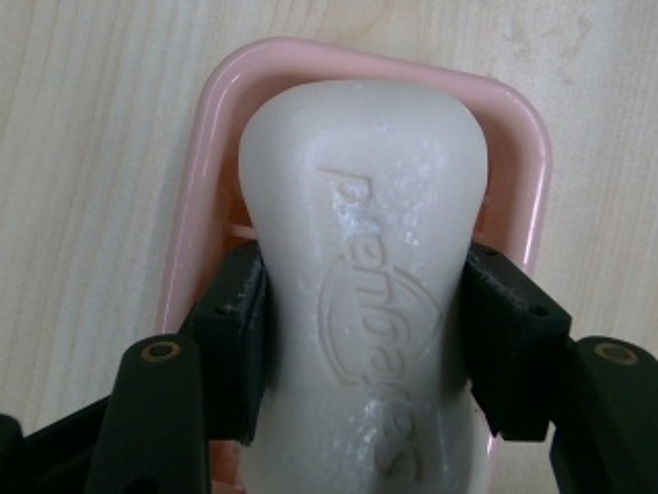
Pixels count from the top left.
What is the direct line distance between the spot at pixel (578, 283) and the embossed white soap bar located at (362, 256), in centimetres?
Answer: It comes to 9.9 cm.
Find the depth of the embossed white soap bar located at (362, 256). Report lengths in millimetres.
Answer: I'd estimate 73 mm.
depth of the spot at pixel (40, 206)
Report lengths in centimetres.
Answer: The camera is 13.0 cm from the spot at pixel (40, 206).
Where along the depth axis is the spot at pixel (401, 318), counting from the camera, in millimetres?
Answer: It's 73 mm away.
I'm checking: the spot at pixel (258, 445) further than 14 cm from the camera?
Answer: Nope
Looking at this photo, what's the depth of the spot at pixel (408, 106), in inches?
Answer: It's 3.0 in away.
